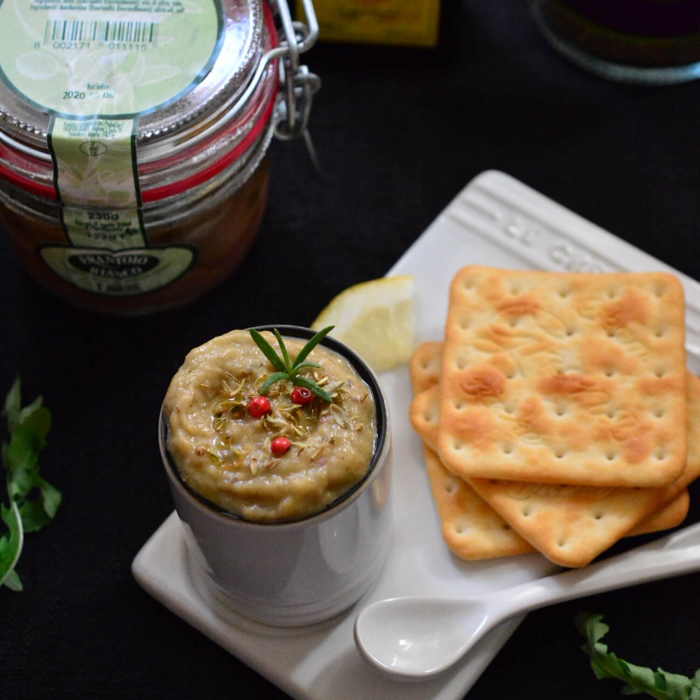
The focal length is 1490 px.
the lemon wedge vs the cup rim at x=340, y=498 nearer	the cup rim
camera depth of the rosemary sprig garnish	39.0 centimeters
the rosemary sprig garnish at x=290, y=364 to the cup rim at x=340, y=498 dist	3.7 centimeters
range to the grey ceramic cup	39.1 centimeters
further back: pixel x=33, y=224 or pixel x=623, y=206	pixel x=623, y=206
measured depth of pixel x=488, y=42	59.9 centimeters
